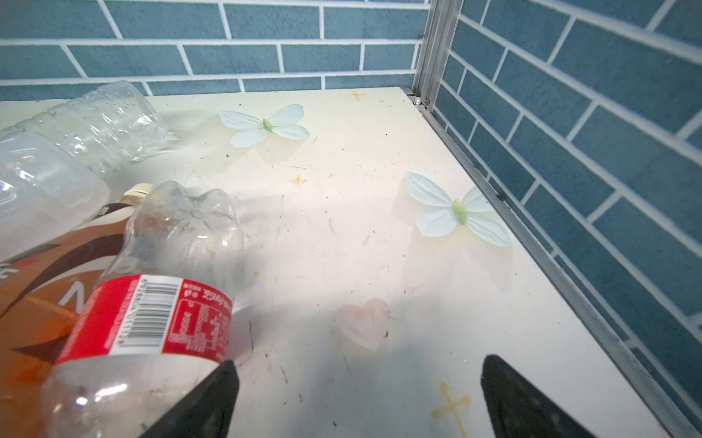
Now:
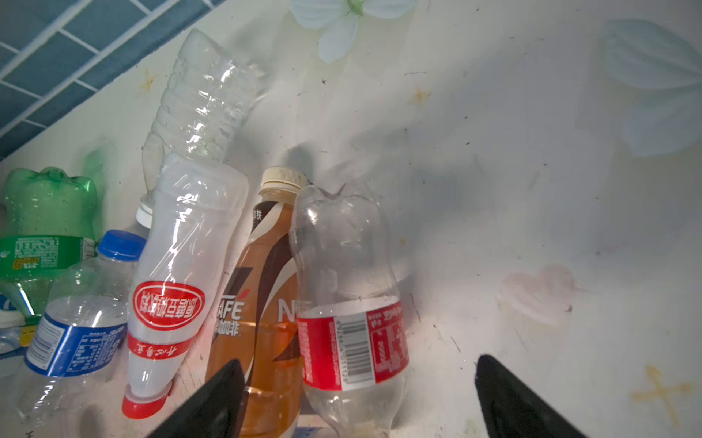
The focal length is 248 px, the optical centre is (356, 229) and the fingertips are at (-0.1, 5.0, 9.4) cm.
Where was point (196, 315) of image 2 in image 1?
out of view
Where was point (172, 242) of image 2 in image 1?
out of view
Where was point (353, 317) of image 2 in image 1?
[165, 279]
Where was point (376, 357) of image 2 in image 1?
[175, 325]
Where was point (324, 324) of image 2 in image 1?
[125, 283]
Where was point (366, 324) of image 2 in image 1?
[178, 290]
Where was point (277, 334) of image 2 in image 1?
[46, 320]
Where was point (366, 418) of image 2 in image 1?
[128, 410]
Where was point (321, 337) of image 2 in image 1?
[113, 297]
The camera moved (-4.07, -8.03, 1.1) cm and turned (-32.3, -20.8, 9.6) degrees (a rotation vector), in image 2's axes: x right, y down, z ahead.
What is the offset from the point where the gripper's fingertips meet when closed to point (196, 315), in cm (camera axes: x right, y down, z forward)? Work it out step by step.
Same point in image 1: out of view, so can't triangulate
Estimated depth ≈ 19.4 cm
Right of the camera ≈ -12.6 cm
Down from the camera ≈ 6.4 cm
Offset = (right, down, depth) - fingertips = (-12.6, 6.4, 19.4) - (-0.1, 5.0, 9.4) = (-12.5, 1.4, 10.0) cm
Between the fingers? no
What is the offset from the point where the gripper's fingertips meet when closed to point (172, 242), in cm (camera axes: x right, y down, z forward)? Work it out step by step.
Same point in image 1: out of view, so can't triangulate
Estimated depth ≈ 17.2 cm
Right of the camera ≈ -12.9 cm
Down from the camera ≈ 0.8 cm
Offset = (right, down, depth) - fingertips = (-12.9, 0.8, 17.2) - (-0.1, 5.0, 9.4) = (-12.8, -4.2, 7.8) cm
Between the fingers? no
